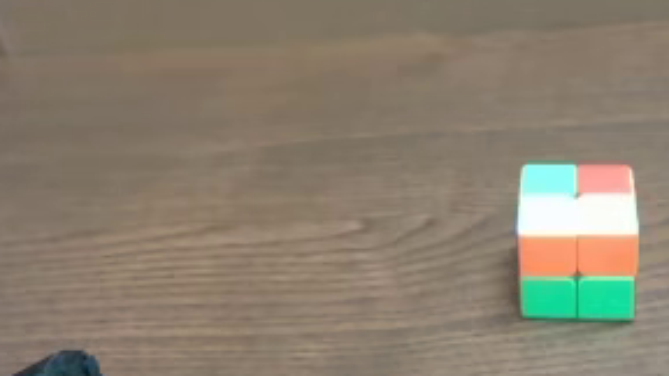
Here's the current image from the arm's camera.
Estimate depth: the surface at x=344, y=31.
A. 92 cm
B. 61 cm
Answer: B. 61 cm
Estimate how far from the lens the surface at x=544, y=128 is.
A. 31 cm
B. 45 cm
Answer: B. 45 cm
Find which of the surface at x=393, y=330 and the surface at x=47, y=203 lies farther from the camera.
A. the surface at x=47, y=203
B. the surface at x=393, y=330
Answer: A. the surface at x=47, y=203
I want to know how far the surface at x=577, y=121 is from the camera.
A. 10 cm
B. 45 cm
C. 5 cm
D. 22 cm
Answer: B. 45 cm
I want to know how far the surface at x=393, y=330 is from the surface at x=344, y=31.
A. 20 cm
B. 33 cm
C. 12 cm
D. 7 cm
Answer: B. 33 cm
